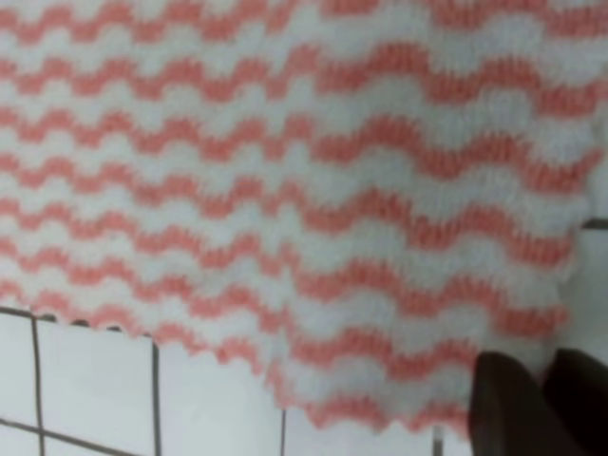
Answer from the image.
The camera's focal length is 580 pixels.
Question: In this picture, how far from the camera is pixel column 45, row 318 (cm)? Roughly is fine.
Answer: 20 centimetres.

Question: Let me check the distance from pixel column 537, row 99 to pixel column 183, row 77. I need it in cm. Roughly is fine.
Answer: 9 centimetres.

Question: I need the actual distance from pixel column 203, row 140 to pixel column 473, row 248, not the on-screen one. I need it in cm. Roughly is fine.
Answer: 8 centimetres.

Question: Check whether the distance from the camera to pixel column 473, row 248 exceeds 24 centimetres.
Answer: No.

Question: Work out how far pixel column 203, row 140 is from the camera's viewpoint. I need it in cm. Roughly is fine.
Answer: 17 centimetres.

Question: In this picture, how far from the camera is pixel column 253, row 85 (cm)? Roughly is fine.
Answer: 16 centimetres.

Question: Pixel column 183, row 77 is how far from the camera (cm)? Roughly is fine.
Answer: 16 centimetres.

